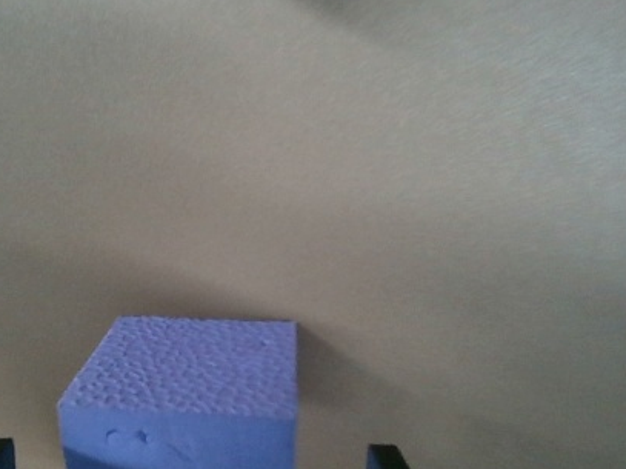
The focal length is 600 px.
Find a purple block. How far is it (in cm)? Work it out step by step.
Position in the image: (179, 414)
Edges: (66, 463), (293, 463)
Size in the image = 293 - 66 = 227 px
Real size: about 5.4 cm
Depth = focal length * real size / size in the image = 600 * 5.4 / 227 = 14.3 cm
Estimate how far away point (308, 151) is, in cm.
17.7
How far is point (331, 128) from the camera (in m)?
0.175
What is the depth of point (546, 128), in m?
0.169
